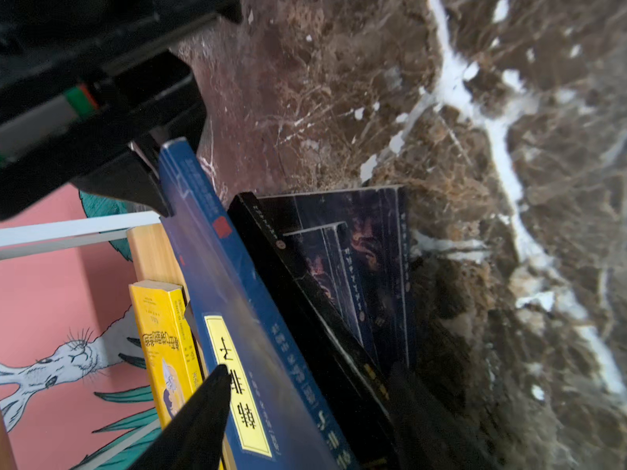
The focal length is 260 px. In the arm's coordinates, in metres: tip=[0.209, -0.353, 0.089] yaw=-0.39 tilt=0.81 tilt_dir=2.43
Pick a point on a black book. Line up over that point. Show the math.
Black book: pixel (350, 382)
Spot straight below the gripper: (393, 309)
Gap right in the image ~ -0.005 m
Gap up in the image ~ -0.026 m
Image right, in the arm's axes = (cos(yaw), sin(yaw)) = (cos(-0.39), sin(-0.39)) = (0.925, -0.380)
Image up, in the arm's axes = (-sin(yaw), cos(yaw)) = (0.380, 0.925)
Move = gap right * image right + gap up * image up = -0.005 * (0.925, -0.380) + (-0.026) * (0.380, 0.925) = (-0.015, -0.022) m
New position = tip + move = (0.209, -0.353) + (-0.015, -0.022) = (0.194, -0.375) m
Distance to move = sqrt((-0.015)**2 + (-0.022)**2) = 0.027 m
Lined up before the move (within 0.02 m)? 0.027 >= 0.02, so no
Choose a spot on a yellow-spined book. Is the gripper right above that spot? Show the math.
Yellow-spined book: pixel (167, 345)
Spot straight below the gripper: (393, 309)
Gap right in the image ~ -0.244 m
Gap up in the image ~ -0.120 m
Image right, in the arm's axes = (cos(yaw), sin(yaw)) = (cos(-0.39), sin(-0.39)) = (0.925, -0.380)
Image up, in the arm's axes = (-sin(yaw), cos(yaw)) = (0.380, 0.925)
Move = gap right * image right + gap up * image up = -0.244 * (0.925, -0.380) + (-0.120) * (0.380, 0.925) = (-0.271, -0.018) m
New position = tip + move = (0.209, -0.353) + (-0.271, -0.018) = (-0.062, -0.371) m
Distance to move = sqrt((-0.271)**2 + (-0.018)**2) = 0.272 m
Lined up (within 0.02 m)? 0.272 >= 0.02, so no
